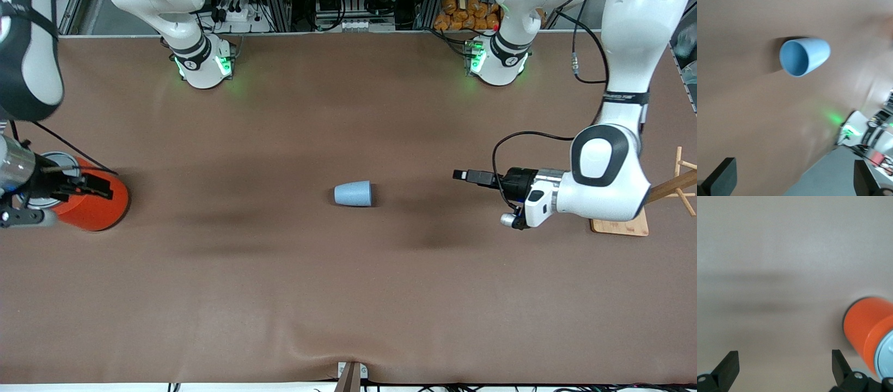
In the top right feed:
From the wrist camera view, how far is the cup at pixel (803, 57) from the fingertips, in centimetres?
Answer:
It's 32.1 centimetres.
